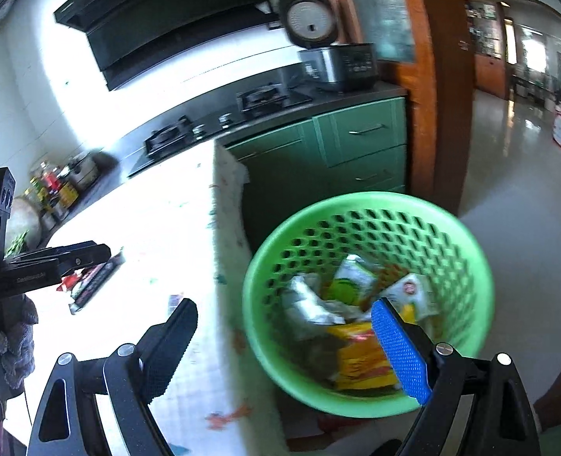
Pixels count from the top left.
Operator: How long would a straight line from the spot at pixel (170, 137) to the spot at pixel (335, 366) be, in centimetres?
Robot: The distance is about 99.5 cm.
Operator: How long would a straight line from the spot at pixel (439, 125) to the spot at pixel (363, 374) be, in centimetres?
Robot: The distance is about 91.6 cm.
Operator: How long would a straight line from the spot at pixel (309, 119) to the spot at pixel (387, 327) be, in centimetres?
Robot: The distance is about 77.6 cm.
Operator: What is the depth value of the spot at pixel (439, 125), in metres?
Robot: Somewhere near 0.717 m.
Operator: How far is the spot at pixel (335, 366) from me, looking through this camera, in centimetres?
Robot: The spot at pixel (335, 366) sits about 23.0 cm away.
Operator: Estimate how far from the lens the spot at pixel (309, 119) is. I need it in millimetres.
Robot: I'd say 751 mm.
